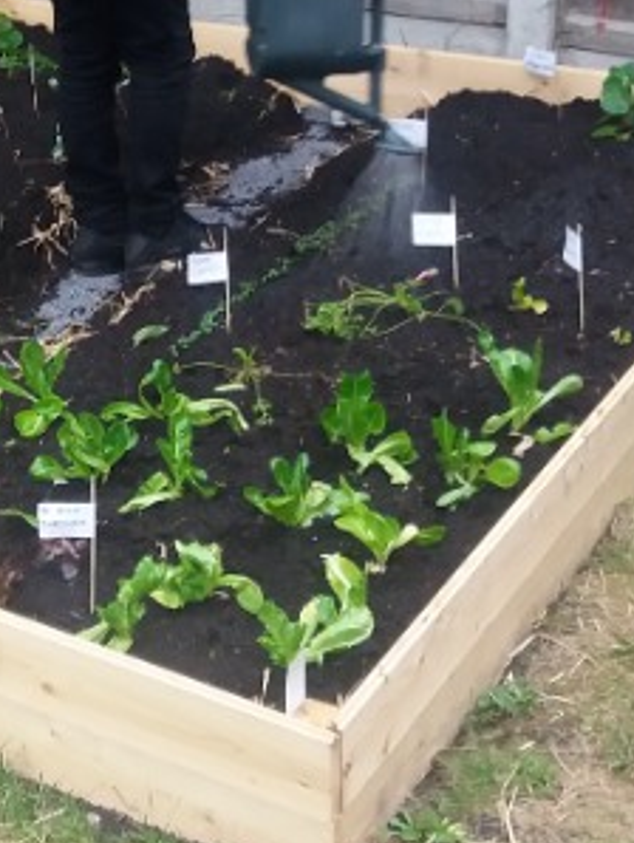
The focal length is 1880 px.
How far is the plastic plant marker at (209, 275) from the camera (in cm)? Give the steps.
Edges: (223, 232), (226, 329)
Physical size parallel to the image plane ≈ 21.3 cm
Size in the image = √((226 - 223)² + (329 - 232)²) = 97 px
Distance from the camera = focal length · physical size / size in the image = 1880 · 21.3 / 97 = 412.8 cm
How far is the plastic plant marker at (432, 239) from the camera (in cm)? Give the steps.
Edges: (447, 208), (455, 292)
Physical size parallel to the image plane ≈ 18.4 cm
Size in the image = √((455 - 447)² + (292 - 208)²) = 84 px
Distance from the camera = focal length · physical size / size in the image = 1880 · 18.4 / 84 = 411.8 cm
